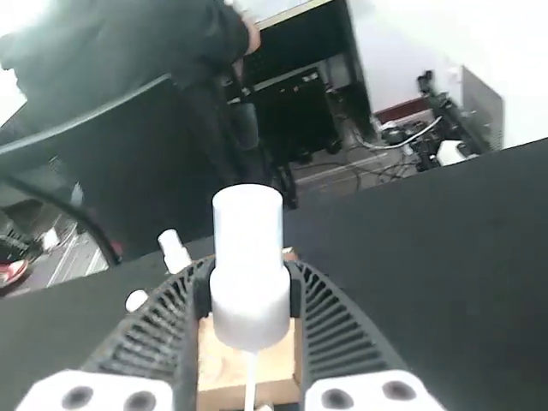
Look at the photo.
<question>How far away from the viewer does the point at (474,240) sit? Tell me briefly.</question>
<answer>It's about 40.5cm away.</answer>
<question>The point at (393,87) is how far from the camera? Tell me briefly.</question>
<answer>Maybe 158.6cm.</answer>
<question>Give me the range from the camera to the point at (452,277). Tell me briefly.</question>
<answer>I'd say 38.7cm.</answer>
<question>Tell me the distance from the viewpoint to the point at (533,345). Tell me briefly.</question>
<answer>Somewhere near 32.0cm.</answer>
<question>How far from the camera would you say the point at (197,63) is? Tell me briefly.</question>
<answer>Maybe 74.4cm.</answer>
<question>How far does the camera sit from the point at (324,163)? Tell me briefly.</question>
<answer>163.8cm from the camera.</answer>
<question>From the viewpoint of this shot, is the point at (385,316) under 20cm away?</question>
<answer>no</answer>
<question>Judging from the image, how far is the point at (474,240) from the point at (385,316)? Tell me briefly.</question>
<answer>That's roughly 12.4cm.</answer>
